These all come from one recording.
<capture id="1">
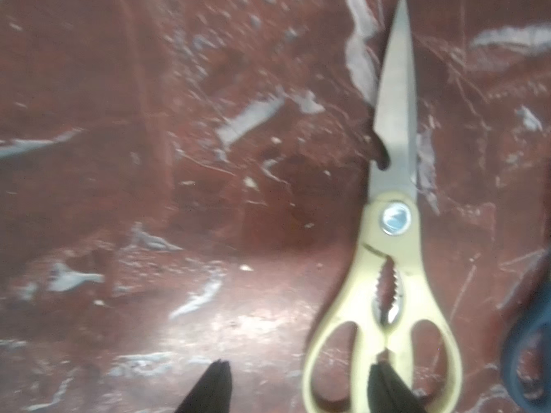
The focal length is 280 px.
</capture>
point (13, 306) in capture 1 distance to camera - 15 cm.
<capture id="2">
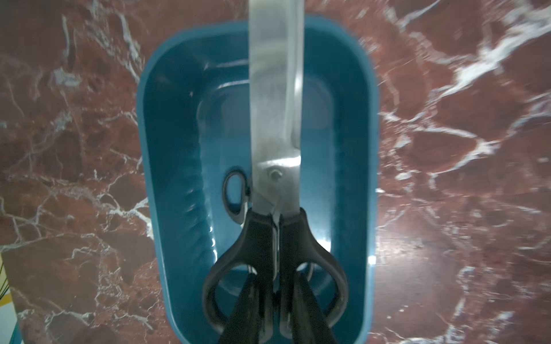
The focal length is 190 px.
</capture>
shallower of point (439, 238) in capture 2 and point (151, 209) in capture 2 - Point (151, 209) in capture 2.
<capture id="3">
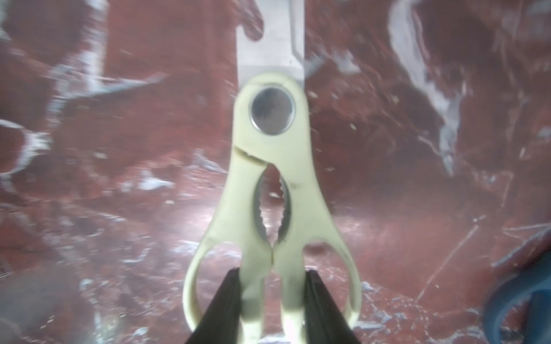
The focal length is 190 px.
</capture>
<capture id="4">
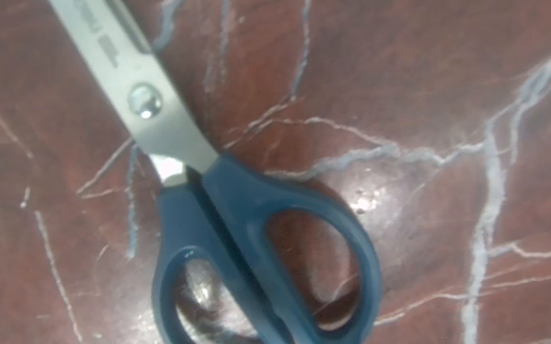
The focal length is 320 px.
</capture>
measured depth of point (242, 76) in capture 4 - 8 cm.
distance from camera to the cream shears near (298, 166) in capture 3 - 7 cm.
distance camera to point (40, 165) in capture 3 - 15 cm.
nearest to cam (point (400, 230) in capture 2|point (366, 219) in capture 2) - Point (366, 219) in capture 2.
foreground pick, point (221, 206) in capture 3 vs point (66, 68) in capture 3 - Point (221, 206) in capture 3.
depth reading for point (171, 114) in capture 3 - 12 cm.
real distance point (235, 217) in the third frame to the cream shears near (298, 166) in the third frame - 3 cm.
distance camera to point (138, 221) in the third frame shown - 15 cm.
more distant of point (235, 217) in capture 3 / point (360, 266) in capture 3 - Point (360, 266) in capture 3.
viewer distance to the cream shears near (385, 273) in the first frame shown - 14 cm.
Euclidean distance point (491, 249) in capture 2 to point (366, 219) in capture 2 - 17 cm.
